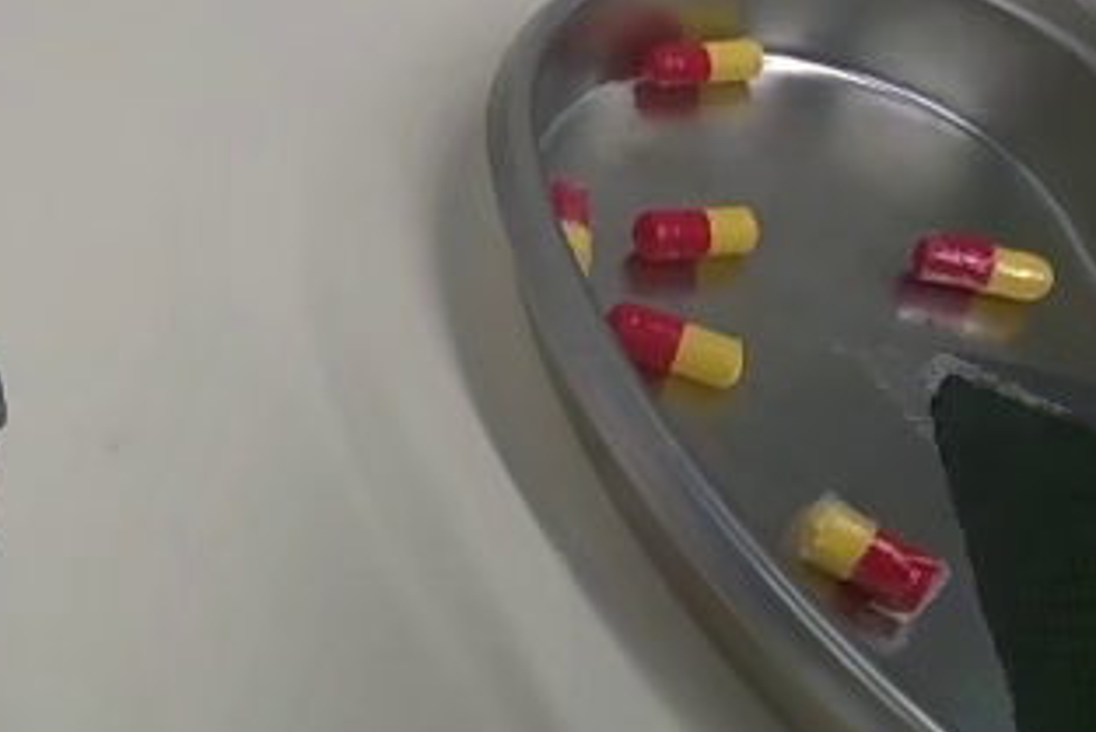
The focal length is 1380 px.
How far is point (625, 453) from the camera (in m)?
0.16
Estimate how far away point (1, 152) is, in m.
0.21
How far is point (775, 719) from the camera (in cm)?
15.4
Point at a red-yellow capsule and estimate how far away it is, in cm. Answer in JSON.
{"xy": [961, 260], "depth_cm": 21.1}
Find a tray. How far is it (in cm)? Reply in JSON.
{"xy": [915, 103], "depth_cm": 24.2}
